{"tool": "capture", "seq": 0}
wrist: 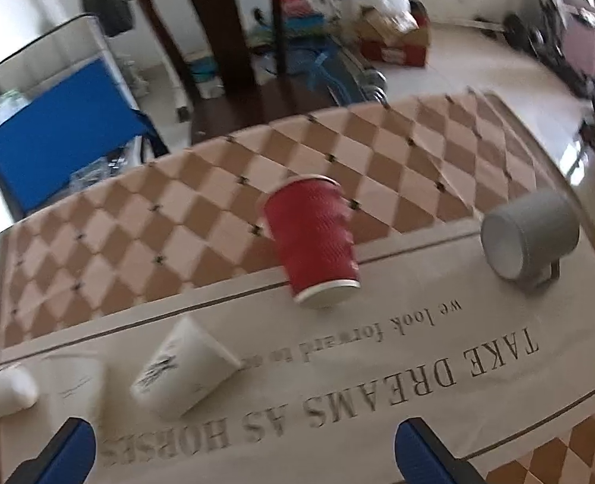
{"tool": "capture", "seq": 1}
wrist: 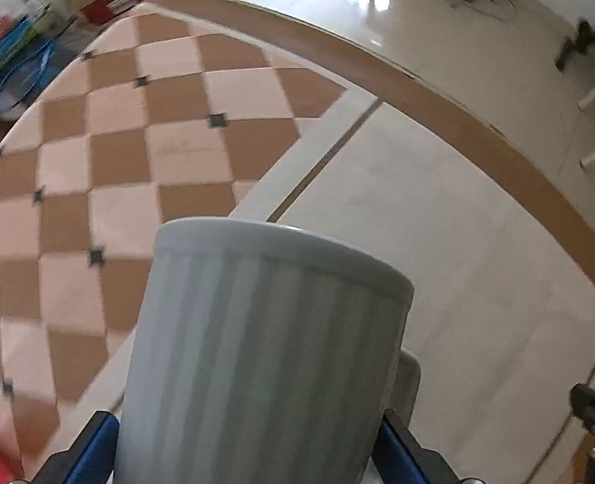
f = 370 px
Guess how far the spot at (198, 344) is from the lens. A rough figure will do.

about 8 centimeters

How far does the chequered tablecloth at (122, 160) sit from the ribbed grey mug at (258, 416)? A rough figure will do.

about 23 centimeters

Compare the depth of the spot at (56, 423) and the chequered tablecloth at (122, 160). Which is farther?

the chequered tablecloth at (122, 160)

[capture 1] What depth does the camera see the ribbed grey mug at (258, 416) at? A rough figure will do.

about 7 centimeters

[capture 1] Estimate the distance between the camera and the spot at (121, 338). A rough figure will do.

about 20 centimeters

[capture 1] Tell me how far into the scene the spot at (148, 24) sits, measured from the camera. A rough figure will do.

about 29 centimeters

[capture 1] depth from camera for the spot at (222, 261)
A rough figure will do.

about 8 centimeters

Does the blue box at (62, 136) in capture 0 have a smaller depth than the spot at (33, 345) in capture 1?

no

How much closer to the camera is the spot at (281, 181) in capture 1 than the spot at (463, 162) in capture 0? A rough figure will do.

26 centimeters

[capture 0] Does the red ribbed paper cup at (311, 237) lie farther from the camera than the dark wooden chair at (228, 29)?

no

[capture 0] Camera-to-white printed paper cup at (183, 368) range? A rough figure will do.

about 30 centimeters

